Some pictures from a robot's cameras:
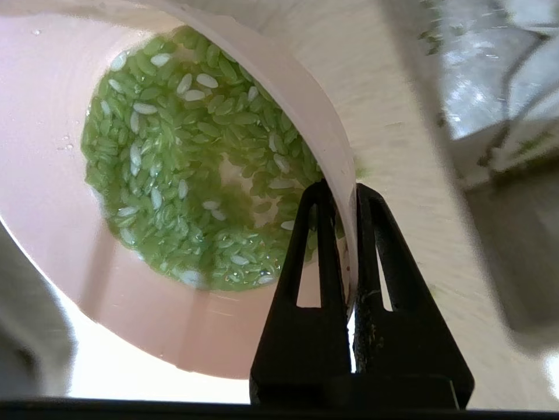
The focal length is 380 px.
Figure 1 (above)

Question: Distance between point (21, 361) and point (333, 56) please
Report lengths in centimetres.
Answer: 27.2 cm

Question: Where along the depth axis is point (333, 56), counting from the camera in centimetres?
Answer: 16.6 cm

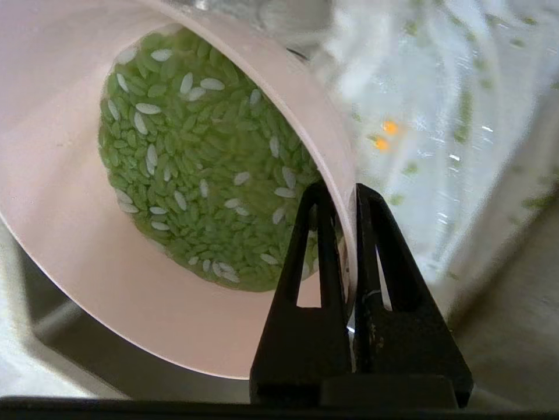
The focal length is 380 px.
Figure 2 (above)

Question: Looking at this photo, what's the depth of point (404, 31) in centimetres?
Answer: 30.9 cm

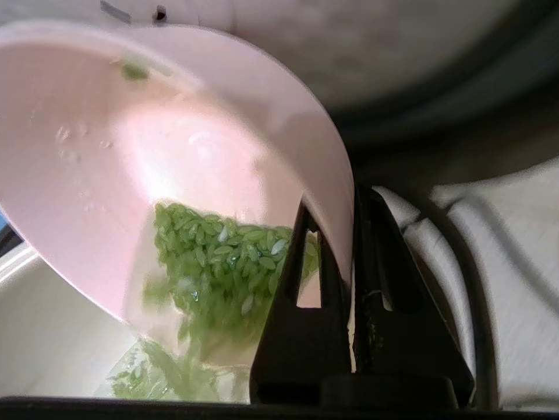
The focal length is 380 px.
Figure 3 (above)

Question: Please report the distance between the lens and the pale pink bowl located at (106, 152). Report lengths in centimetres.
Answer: 16.6 cm

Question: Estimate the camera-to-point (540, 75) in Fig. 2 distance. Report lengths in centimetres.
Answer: 29.9 cm

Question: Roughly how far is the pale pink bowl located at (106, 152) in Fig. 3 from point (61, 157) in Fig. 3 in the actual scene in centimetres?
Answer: 1.7 cm

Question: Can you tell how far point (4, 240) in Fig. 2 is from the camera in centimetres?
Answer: 34.3 cm

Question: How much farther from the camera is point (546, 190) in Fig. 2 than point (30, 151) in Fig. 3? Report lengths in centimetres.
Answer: 15.5 cm

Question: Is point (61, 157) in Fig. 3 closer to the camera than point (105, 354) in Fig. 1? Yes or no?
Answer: yes

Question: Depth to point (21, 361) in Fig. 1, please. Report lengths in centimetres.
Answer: 25.8 cm

